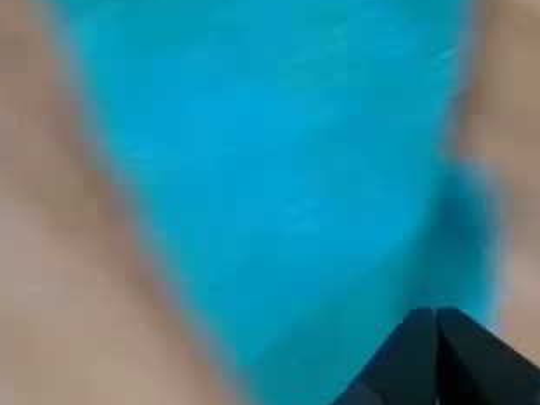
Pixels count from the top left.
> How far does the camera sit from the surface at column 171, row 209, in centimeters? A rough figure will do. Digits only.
22
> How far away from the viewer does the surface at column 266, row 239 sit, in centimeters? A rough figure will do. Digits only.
19
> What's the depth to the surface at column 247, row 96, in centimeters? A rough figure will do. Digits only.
20
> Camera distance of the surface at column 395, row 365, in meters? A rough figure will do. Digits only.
0.08
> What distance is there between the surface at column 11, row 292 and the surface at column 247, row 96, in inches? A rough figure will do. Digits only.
6
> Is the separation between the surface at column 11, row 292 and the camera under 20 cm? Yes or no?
No
